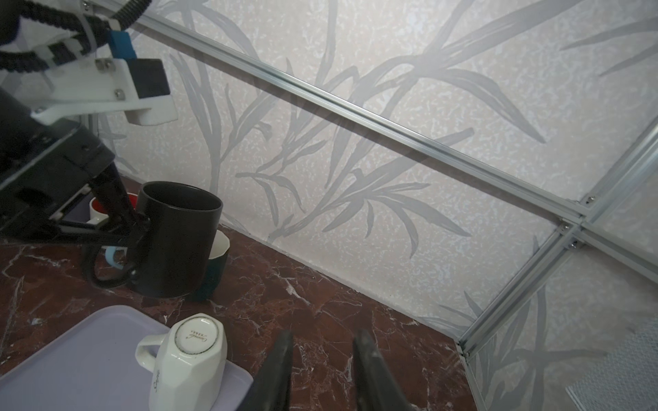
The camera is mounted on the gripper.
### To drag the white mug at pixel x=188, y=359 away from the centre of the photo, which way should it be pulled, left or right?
left

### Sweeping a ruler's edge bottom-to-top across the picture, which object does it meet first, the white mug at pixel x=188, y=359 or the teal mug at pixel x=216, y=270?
the white mug

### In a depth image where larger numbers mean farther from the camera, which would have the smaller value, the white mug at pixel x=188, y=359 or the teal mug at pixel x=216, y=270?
the white mug

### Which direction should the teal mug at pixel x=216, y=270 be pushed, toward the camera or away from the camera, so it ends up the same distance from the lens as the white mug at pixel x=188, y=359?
toward the camera

